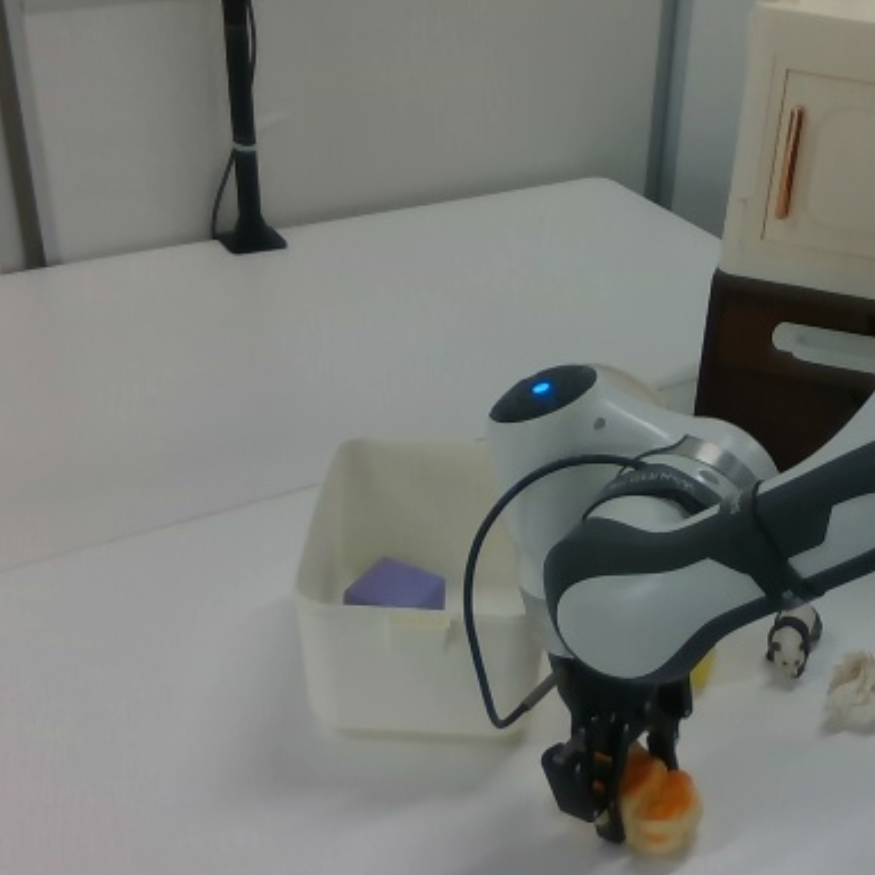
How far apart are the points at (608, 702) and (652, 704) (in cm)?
5.9
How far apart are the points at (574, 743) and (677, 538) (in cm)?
27.1
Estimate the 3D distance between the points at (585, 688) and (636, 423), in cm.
20.1
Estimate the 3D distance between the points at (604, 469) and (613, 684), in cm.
16.5
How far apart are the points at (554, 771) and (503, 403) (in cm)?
26.2
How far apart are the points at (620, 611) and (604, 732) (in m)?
0.240
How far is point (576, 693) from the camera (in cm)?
91.9
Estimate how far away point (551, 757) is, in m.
0.928
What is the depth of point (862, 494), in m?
0.655
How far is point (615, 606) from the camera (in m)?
0.724
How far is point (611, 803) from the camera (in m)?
0.965
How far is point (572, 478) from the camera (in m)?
0.814
